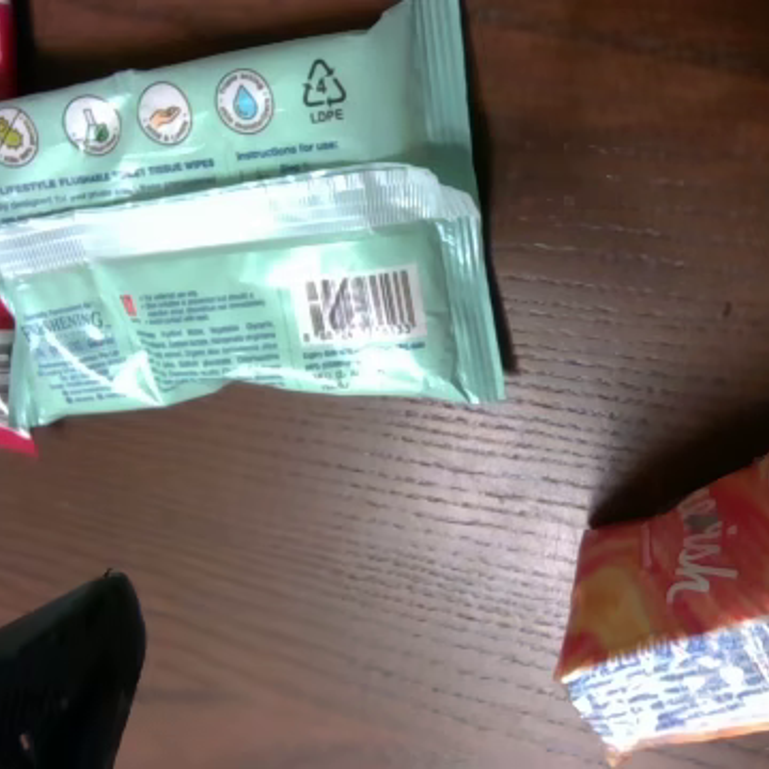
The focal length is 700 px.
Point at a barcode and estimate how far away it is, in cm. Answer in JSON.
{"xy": [362, 306], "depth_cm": 15.3}
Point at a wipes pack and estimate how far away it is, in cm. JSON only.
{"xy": [295, 280], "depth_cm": 15.3}
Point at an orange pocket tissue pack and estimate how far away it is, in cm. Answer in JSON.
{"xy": [695, 665], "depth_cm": 11.8}
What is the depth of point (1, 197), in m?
0.157
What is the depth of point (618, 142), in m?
0.144
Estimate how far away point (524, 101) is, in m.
0.146
